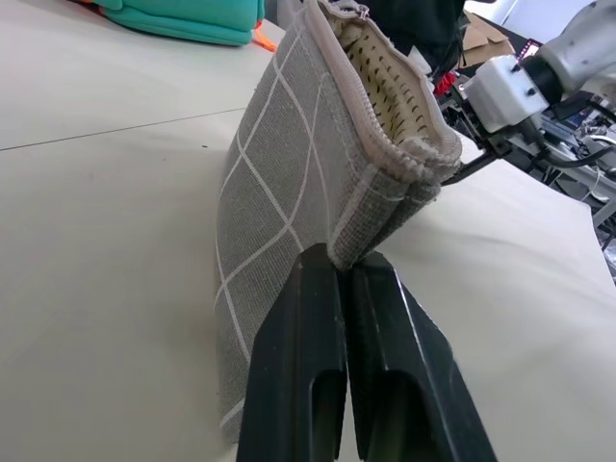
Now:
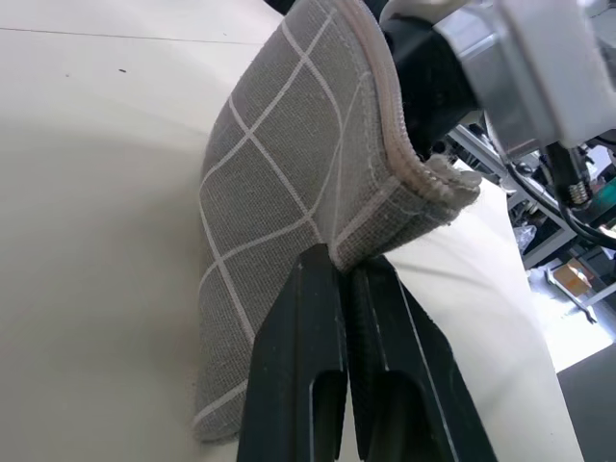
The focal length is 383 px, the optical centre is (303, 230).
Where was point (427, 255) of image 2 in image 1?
[507, 282]
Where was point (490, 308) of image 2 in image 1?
[586, 335]
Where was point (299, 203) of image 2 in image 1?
moved
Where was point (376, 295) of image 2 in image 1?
on the gripper
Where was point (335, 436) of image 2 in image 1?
on the gripper
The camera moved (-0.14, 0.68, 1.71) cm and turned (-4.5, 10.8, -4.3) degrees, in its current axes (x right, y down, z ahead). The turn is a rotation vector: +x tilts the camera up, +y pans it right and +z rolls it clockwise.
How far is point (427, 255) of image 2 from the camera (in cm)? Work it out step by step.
Same point in image 1: (507, 282)
Lens distortion: small
Without the rotation = (507, 282) rotated by (4.5, -10.8, 4.3) degrees = (418, 260)
Disparity in x = 418 - 427 = -9 px, too small to triangulate
Depth ≈ 34.3 cm
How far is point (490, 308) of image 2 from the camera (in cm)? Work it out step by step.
Same point in image 1: (586, 335)
Lens distortion: too large to triangulate
Depth ≈ 33.8 cm
